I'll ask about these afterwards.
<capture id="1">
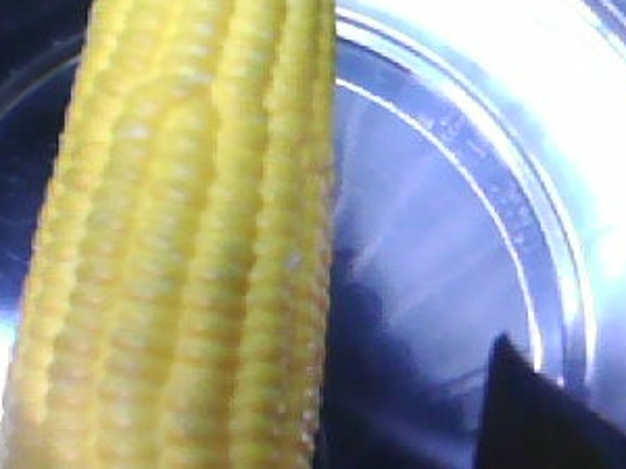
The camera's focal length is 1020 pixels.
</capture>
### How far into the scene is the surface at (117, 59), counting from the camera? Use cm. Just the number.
13.8

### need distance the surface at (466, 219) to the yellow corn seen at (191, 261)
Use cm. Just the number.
8.5

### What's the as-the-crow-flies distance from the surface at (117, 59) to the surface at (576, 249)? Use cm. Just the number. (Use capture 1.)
9.7

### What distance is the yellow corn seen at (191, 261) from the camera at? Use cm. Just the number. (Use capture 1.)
12.6

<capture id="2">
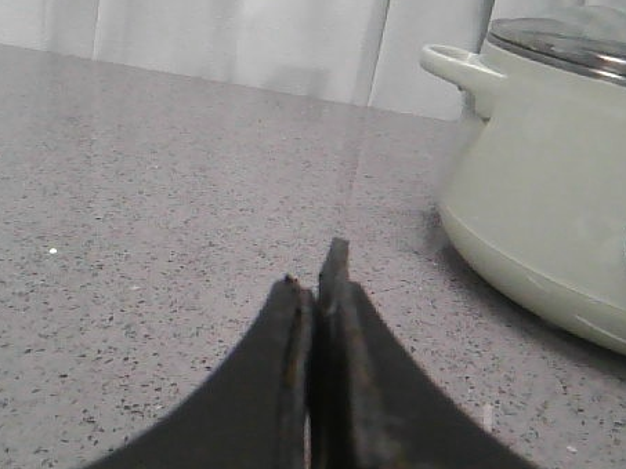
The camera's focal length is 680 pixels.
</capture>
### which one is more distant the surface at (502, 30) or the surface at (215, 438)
surface at (502, 30)

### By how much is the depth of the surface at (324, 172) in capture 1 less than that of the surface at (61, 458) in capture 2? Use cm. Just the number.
8.2

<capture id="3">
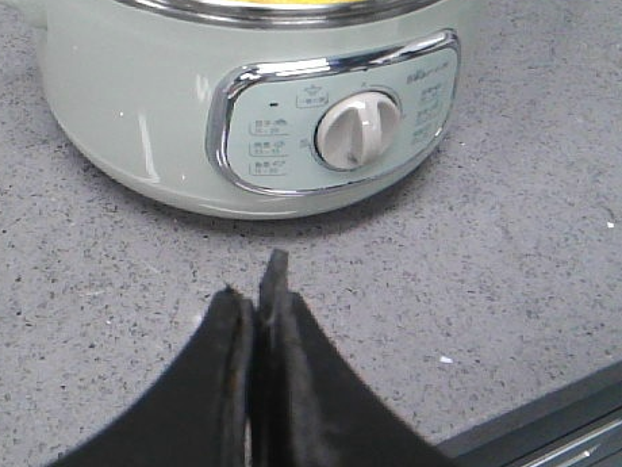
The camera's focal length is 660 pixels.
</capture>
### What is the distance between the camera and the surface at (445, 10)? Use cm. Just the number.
28.3

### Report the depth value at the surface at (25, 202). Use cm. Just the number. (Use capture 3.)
35.0

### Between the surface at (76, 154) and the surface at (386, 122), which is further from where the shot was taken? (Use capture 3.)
surface at (76, 154)

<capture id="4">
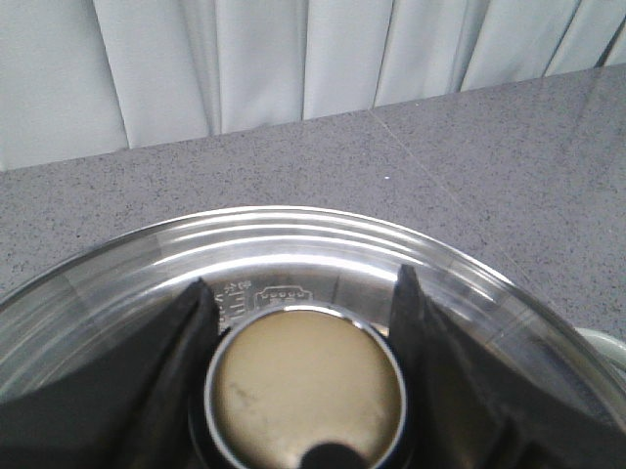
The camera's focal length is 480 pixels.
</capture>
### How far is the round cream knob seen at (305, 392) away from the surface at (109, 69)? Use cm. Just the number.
41.5

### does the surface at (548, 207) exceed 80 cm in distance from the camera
Nope

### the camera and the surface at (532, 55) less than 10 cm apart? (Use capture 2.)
Nope

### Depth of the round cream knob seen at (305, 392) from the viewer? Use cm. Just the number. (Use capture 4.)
9.1

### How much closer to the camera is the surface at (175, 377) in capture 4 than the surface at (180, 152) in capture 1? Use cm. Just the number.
4.3

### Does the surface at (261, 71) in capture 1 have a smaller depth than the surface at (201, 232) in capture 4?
Yep

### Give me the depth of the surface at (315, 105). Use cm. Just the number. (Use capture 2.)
74.5

